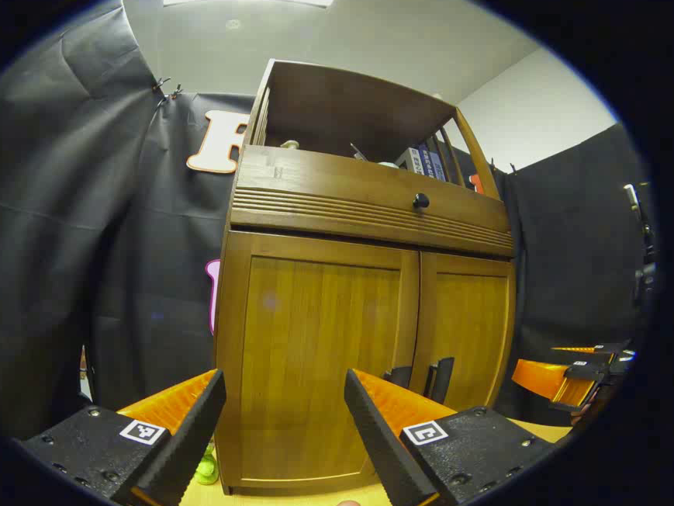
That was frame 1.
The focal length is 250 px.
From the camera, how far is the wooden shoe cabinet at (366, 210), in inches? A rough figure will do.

13

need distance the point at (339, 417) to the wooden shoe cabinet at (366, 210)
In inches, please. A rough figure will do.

13

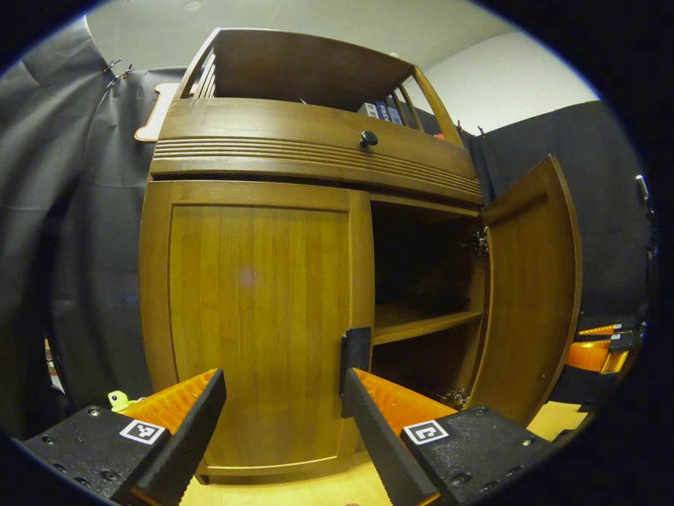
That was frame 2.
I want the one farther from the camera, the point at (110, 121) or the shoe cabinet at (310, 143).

point at (110, 121)

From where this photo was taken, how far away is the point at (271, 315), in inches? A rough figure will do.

10

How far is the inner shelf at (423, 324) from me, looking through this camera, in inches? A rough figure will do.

15

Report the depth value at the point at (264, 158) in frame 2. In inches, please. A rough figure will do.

10

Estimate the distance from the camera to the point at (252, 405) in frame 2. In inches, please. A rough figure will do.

9

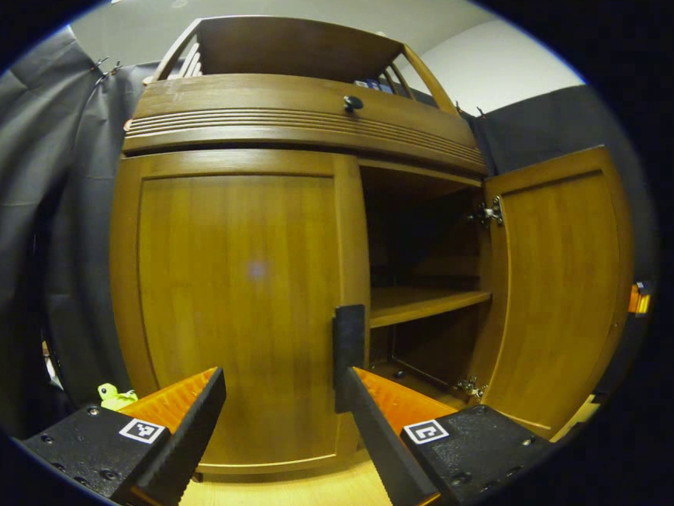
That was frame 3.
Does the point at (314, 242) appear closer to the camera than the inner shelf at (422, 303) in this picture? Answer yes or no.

Yes

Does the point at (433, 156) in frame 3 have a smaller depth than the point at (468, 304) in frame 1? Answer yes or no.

Yes

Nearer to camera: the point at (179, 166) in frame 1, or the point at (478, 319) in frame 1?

point at (478, 319) in frame 1

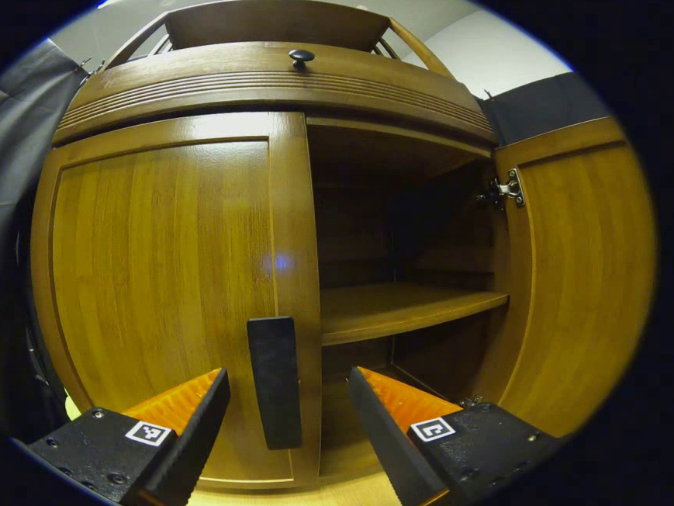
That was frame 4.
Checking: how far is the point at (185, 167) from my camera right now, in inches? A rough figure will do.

6

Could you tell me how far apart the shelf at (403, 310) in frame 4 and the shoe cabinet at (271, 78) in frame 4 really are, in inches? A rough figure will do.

12

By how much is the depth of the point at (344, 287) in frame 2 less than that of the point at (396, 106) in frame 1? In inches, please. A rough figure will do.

13

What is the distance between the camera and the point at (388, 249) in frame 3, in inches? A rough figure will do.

27

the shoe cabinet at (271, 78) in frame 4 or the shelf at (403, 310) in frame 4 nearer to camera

shoe cabinet

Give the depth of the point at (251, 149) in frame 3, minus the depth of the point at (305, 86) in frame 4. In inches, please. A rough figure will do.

2

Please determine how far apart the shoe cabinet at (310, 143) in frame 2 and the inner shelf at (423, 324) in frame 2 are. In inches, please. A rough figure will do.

14

